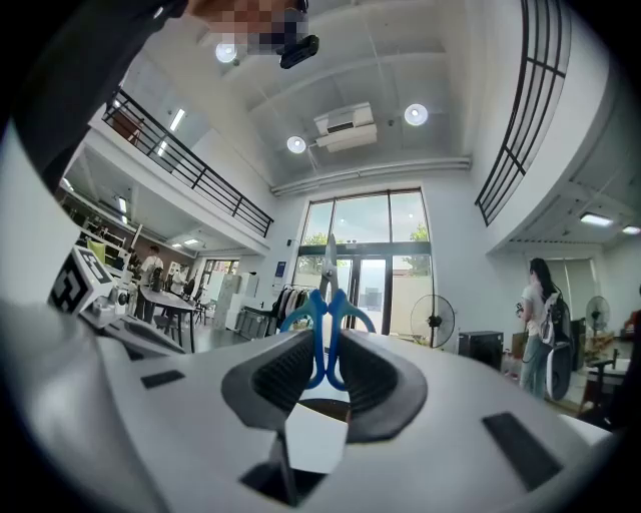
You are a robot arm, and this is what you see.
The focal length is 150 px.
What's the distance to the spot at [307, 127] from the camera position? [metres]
approximately 3.810 metres
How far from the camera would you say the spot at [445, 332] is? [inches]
approximately 71.8 inches
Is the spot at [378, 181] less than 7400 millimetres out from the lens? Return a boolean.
true
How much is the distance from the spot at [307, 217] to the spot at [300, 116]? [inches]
approximately 125.6 inches
